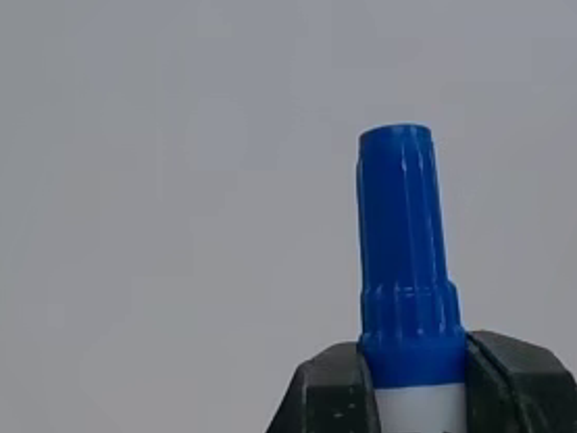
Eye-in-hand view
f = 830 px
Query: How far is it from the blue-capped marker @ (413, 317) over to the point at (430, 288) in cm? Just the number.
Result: 0.4
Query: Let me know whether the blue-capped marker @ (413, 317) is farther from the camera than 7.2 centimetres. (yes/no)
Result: yes
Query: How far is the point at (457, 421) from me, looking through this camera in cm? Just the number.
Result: 8.9
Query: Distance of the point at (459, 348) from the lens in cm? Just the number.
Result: 9.1
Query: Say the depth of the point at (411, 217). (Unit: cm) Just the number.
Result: 9.7
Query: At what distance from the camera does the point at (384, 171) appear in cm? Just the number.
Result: 10.0
